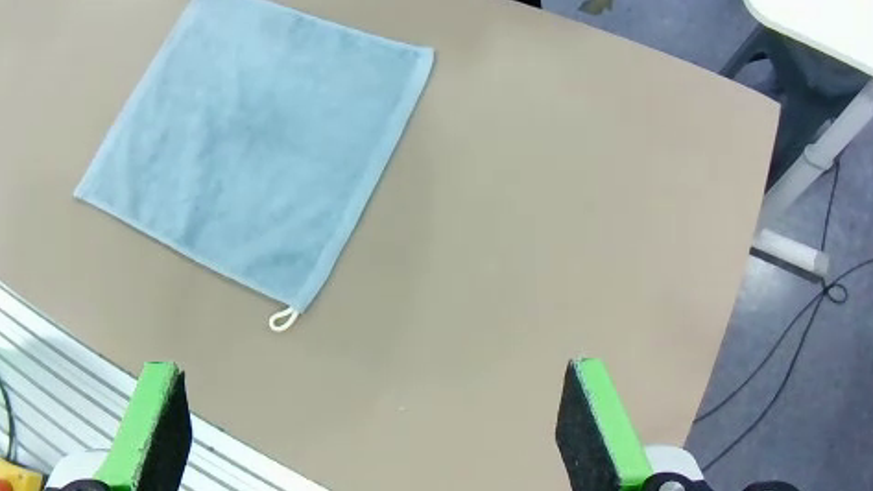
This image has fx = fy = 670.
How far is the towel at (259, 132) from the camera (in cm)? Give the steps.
Actual size ≈ 33.5 cm
Edges: (188, 257), (323, 21)
Apparent size = √((323 - 188)² + (257 - 21)²) = 272 px
Distance = focal length · actual size / apparent size = 670 · 33.5 / 272 = 82.5 cm
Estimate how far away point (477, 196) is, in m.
0.705
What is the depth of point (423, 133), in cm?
74.3
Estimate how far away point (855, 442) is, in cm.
122.9
